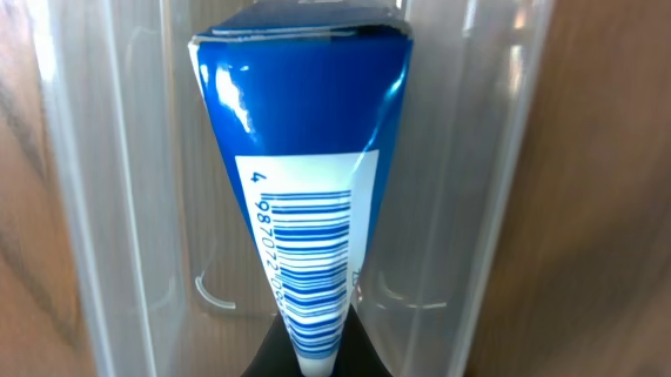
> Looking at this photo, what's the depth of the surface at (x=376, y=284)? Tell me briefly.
I'd estimate 0.256m.
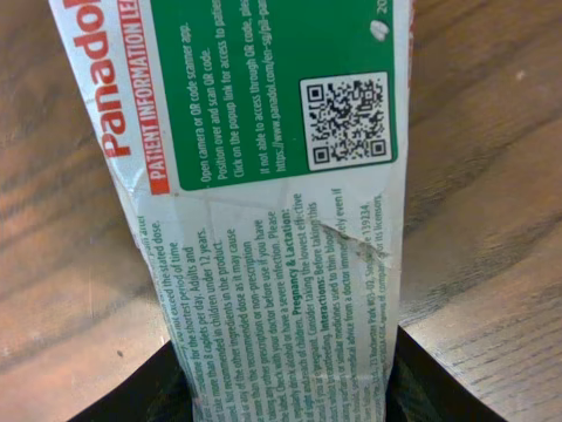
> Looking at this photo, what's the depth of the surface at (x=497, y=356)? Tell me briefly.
I'd estimate 0.106m.
